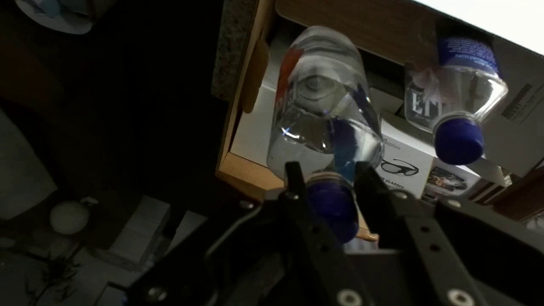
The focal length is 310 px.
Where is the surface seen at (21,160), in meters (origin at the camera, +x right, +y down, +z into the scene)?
(-1.693, 0.048, 2.090)

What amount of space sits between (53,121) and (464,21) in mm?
2113

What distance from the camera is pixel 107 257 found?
9.828ft

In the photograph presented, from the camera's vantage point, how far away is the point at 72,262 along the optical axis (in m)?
2.998

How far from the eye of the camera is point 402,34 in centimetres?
34.5

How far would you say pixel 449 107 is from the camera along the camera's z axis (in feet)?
0.762

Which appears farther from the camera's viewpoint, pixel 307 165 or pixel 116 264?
pixel 116 264

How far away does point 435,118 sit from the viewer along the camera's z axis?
0.793 feet

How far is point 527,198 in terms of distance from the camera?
1.260 ft

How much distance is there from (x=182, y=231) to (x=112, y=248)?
64.1cm

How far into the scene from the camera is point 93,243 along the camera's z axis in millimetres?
2792

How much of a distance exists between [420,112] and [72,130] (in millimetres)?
2088

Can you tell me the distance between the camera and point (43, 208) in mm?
2575

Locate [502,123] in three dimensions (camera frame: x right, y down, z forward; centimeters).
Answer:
(25.9, -3.5, 35.5)

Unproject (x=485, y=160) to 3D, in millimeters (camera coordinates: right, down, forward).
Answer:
(264, 8, 389)

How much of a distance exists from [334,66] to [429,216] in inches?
4.68

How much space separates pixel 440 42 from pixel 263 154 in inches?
10.90

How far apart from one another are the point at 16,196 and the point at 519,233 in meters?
2.918

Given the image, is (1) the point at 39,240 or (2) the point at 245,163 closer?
(2) the point at 245,163

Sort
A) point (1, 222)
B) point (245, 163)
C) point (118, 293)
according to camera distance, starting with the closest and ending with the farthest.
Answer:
point (245, 163) → point (1, 222) → point (118, 293)

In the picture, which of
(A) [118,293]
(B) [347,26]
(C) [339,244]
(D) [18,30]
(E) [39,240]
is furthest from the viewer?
(A) [118,293]

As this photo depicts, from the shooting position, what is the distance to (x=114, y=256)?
9.628 ft
